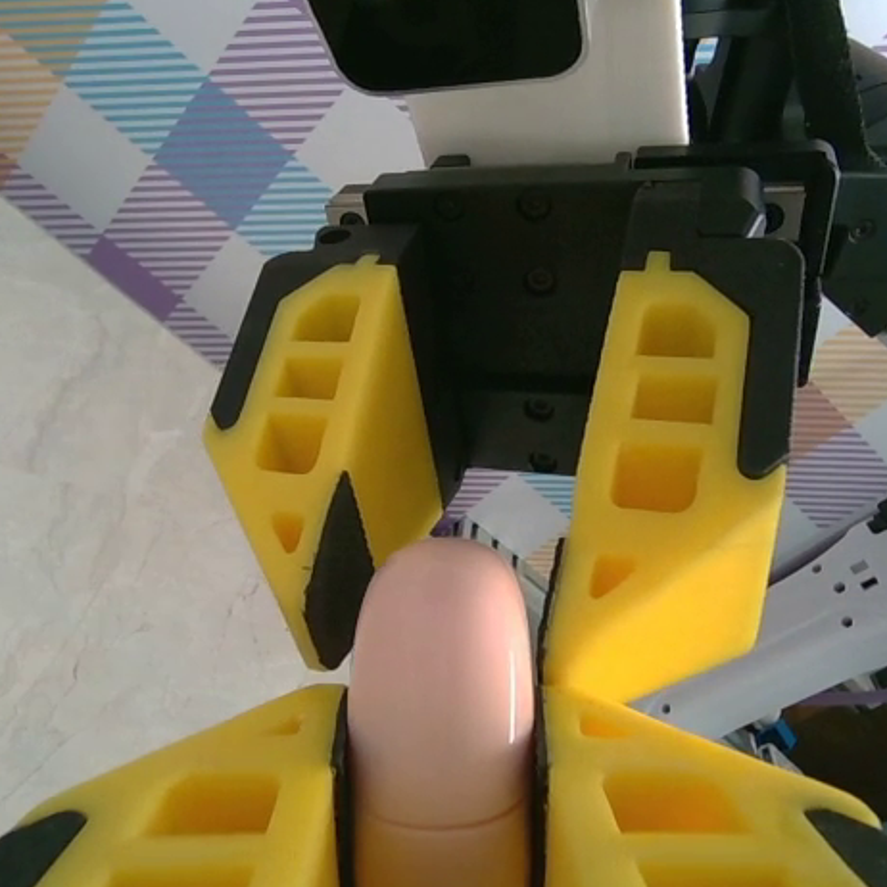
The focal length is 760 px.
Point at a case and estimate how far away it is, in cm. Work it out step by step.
Location: (444, 694)
Edges: (348, 720), (532, 720)
Apparent span = 532 - 348 = 184 px
Physical span: about 1.9 cm
Depth = focal length * physical span / apparent span = 760 * 1.9 / 184 = 7.8 cm
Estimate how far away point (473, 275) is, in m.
0.148
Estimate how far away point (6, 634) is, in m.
0.388
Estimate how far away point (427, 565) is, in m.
0.083
